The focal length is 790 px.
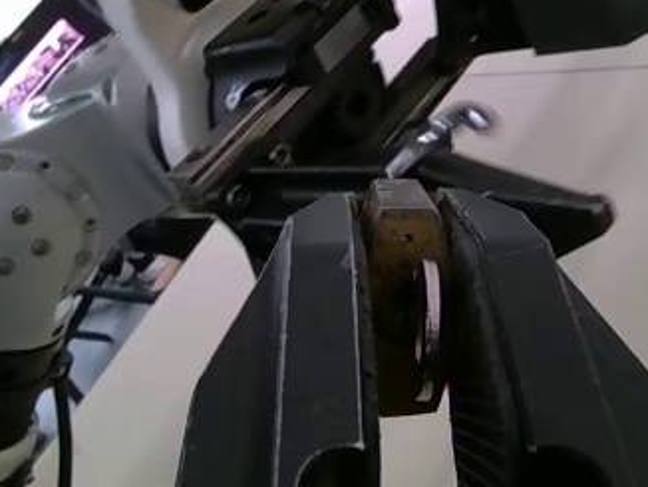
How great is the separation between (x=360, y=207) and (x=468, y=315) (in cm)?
2.5

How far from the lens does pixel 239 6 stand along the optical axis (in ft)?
0.621

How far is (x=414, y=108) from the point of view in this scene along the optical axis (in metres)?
0.197

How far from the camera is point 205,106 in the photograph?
20.1 centimetres

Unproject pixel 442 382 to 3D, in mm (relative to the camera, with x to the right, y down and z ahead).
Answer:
(13, 15, 87)

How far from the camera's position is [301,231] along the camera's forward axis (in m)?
0.086

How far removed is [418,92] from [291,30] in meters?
0.041

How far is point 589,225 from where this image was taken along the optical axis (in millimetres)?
140

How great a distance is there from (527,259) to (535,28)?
4.71 inches

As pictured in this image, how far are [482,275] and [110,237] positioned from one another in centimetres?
18.2

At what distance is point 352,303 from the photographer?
7.3cm

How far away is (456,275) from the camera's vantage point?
0.277 ft

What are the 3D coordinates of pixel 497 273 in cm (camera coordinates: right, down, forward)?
(1.7, 0.3, 7.6)

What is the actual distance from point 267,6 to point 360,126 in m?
0.036

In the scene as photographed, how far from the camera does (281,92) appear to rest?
0.174 m

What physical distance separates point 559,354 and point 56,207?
7.37 inches

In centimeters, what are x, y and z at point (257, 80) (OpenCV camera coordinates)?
(-1.6, -3.8, 18.1)

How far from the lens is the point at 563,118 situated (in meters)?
0.362
